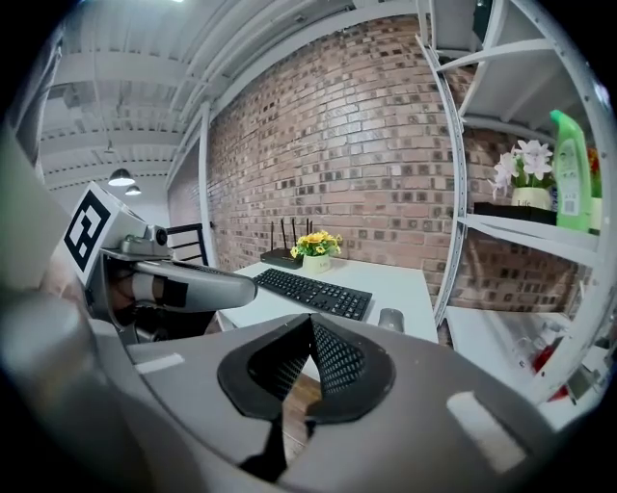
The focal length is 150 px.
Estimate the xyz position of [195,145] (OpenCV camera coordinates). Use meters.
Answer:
(-1.964, -1.649, 1.817)

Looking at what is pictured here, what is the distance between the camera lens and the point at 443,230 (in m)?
0.493

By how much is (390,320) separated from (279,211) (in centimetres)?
90.0

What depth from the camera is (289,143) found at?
831mm

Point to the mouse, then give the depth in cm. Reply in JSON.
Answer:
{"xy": [390, 318], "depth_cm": 29.8}

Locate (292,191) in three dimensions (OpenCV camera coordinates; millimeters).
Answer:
(-113, -326, 891)

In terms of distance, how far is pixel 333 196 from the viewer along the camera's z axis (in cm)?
75.3

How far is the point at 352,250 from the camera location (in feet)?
2.469

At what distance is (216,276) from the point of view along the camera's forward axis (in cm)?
10.3

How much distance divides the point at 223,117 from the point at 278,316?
2.084 metres

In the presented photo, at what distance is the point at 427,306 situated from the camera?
0.340 meters

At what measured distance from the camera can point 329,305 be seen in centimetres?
36.8

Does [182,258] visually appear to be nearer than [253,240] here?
No

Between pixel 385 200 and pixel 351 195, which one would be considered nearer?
pixel 385 200

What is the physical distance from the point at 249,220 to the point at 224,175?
667mm

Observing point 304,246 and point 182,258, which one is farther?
point 182,258

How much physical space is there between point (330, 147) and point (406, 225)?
556 mm

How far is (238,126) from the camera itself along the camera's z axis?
1.092m
